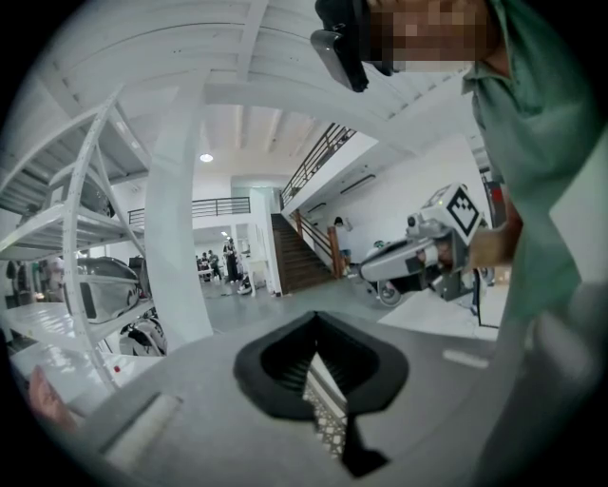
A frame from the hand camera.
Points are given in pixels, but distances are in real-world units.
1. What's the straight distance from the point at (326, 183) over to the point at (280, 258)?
Just about 2.07 m.
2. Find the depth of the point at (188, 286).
The depth is 0.63 m.
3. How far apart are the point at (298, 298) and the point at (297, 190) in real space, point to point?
About 4.05 m, straight-line.
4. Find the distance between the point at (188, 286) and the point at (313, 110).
It's about 1.89 m.
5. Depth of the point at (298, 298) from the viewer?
I'd say 2.53 m.
